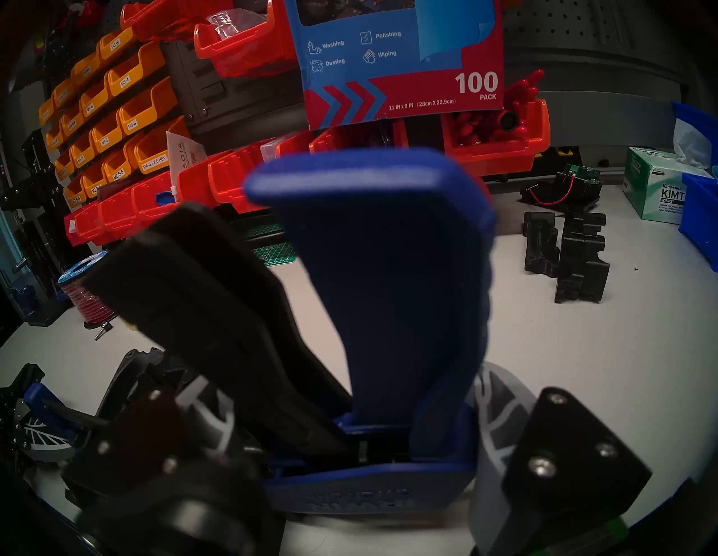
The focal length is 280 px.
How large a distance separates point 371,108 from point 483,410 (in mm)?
250

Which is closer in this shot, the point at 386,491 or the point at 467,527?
the point at 386,491

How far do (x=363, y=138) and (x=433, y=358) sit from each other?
0.311 m

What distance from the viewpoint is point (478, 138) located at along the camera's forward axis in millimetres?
252

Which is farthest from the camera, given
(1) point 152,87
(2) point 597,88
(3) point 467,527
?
(1) point 152,87

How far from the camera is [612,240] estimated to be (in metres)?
0.267

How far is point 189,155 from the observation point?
406 mm

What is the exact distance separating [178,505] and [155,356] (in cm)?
17.1

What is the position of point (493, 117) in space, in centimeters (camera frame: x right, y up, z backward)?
(13.1, 14.8, -23.5)

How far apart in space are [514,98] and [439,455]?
32.3 cm

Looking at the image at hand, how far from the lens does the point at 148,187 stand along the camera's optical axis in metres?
0.380

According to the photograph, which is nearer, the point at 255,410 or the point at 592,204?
the point at 255,410

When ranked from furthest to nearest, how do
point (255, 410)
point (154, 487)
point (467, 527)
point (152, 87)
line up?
1. point (152, 87)
2. point (467, 527)
3. point (255, 410)
4. point (154, 487)

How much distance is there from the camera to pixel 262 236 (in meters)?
0.464

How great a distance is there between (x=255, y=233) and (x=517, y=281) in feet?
1.378

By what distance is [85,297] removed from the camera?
1.107 ft

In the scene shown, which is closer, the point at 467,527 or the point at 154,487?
the point at 154,487

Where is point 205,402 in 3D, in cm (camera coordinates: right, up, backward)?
(-4.2, -3.6, -7.2)

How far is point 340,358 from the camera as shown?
22.0cm

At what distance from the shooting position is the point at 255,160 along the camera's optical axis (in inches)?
15.75

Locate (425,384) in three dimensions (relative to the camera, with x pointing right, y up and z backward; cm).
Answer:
(1.8, -2.8, -6.8)

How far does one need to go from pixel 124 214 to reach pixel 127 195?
0.034 meters

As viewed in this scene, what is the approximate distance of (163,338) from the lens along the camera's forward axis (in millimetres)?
50
